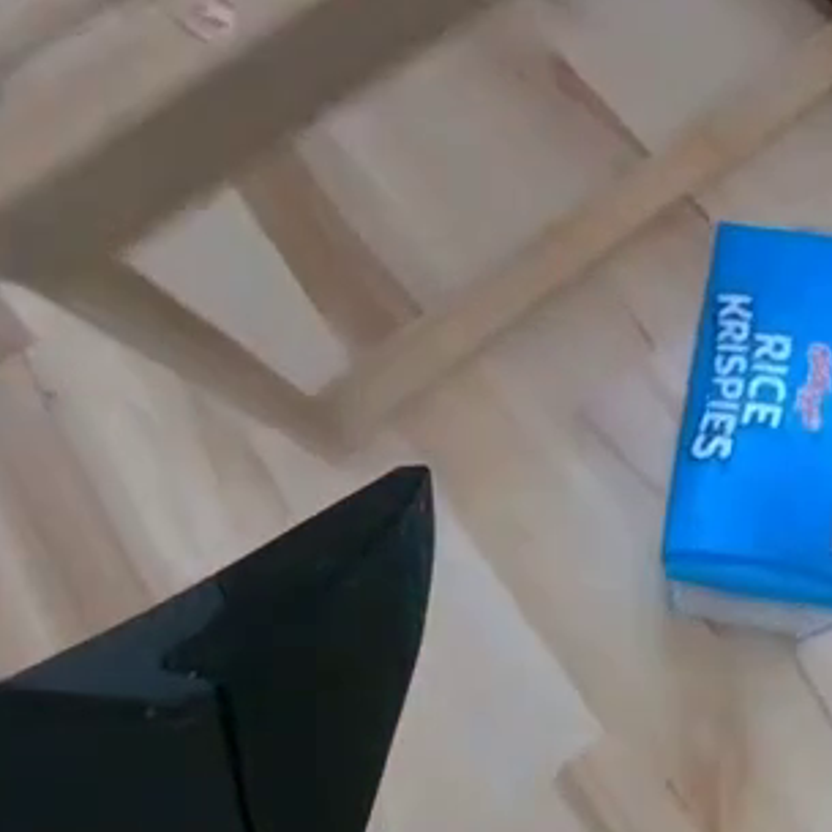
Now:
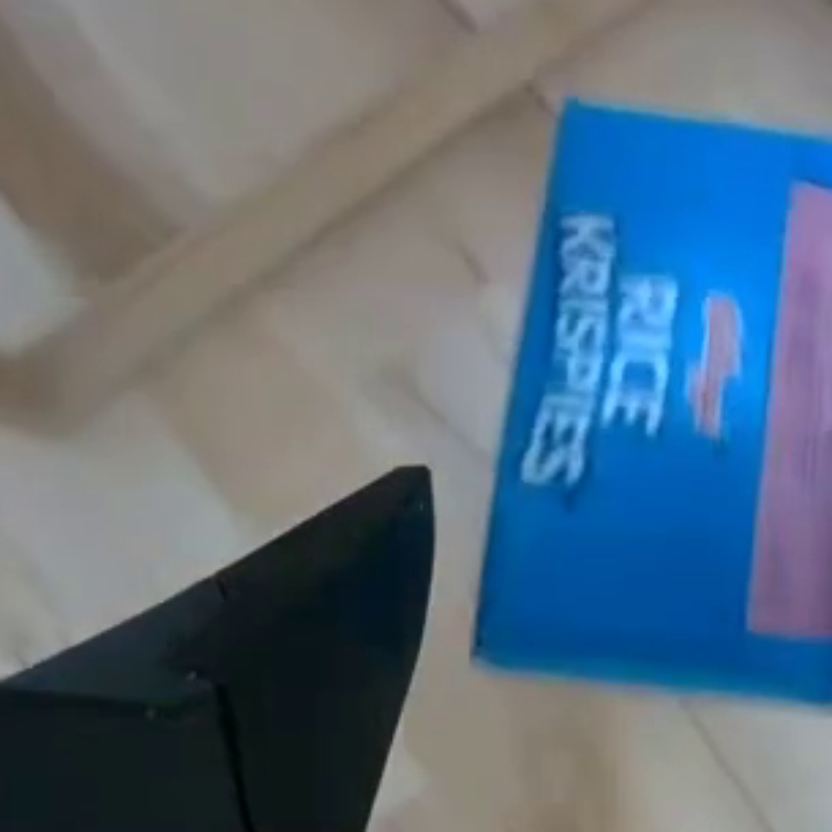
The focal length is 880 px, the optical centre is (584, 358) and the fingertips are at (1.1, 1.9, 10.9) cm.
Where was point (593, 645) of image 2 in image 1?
[730, 560]
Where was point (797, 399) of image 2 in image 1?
out of view
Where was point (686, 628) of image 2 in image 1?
[789, 553]
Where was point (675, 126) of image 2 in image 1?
[791, 237]
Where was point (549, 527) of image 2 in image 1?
[705, 487]
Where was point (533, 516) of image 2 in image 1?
[700, 478]
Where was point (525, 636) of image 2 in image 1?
[696, 555]
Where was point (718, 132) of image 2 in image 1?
[819, 241]
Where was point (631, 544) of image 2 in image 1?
[756, 499]
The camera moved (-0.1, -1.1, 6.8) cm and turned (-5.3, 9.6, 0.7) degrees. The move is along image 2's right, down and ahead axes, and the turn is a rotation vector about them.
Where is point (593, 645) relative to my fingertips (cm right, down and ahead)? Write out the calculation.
Match in image 1: (730, 560)
Lens distortion: small
Corrected for the turn = (730, 560) rotated by (5.3, -9.6, -0.7) degrees = (582, 473)
Shift in y = 473 - 645 = -172 px
Pixels from centre = 473 - 358 = 115 px
Depth = (focal length · move down - pixels from centre · move ahead) / shift = (880 · (-1.1) - 115 · 6.8) / (-172) = (-968 - 782) / (-172) = -1750 / (-172) = 10.2 cm
Right of the camera = (x - centre x) · depth / focal length = (593 - 584) · 10.2 / 880 = 0.1 cm
Down from the camera = (y - centre y) · depth / focal length = (645 - 358) · 10.2 / 880 = 3.3 cm
From the fingertips = (right, down, depth) - fingertips = (0.1, 3.3, 10.2) - (1.1, 1.9, 10.9) = (-1.0, 1.4, -0.7) cm
Between the fingers? maybe
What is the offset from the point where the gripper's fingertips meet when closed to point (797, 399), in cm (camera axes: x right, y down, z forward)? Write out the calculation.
Match in image 1: out of view, so can't triangulate
Depth by eye ≈ 10.3 cm
Right of the camera = (x - centre x) · depth / focal length = (797 - 584) · 10.3 / 880 = 2.5 cm
Down from the camera = (y - centre y) · depth / focal length = (399 - 358) · 10.3 / 880 = 0.5 cm
From the fingertips = (right, down, depth) - fingertips = (2.5, 0.5, 10.3) - (1.1, 1.9, 10.9) = (1.4, -1.4, -0.6) cm
Between the fingers? maybe
